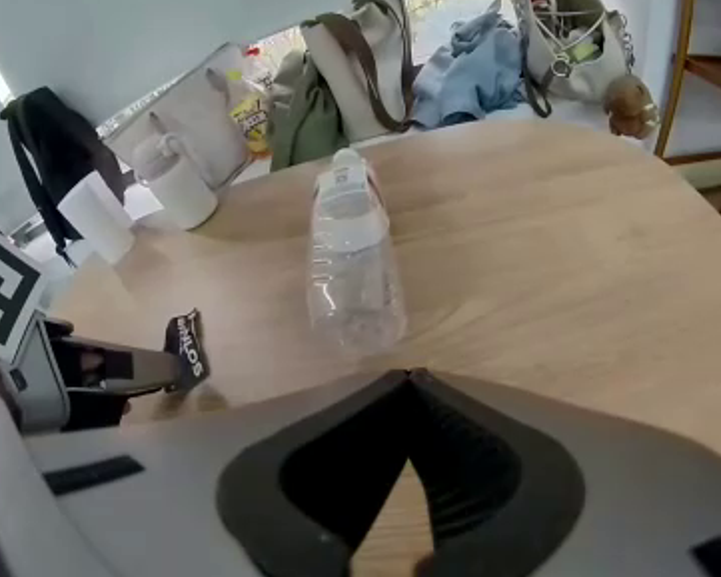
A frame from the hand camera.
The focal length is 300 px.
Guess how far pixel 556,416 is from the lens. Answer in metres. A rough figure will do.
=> 0.07m.
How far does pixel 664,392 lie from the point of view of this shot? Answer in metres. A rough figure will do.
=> 0.12m.
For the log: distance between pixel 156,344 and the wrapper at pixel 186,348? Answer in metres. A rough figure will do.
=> 0.06m.
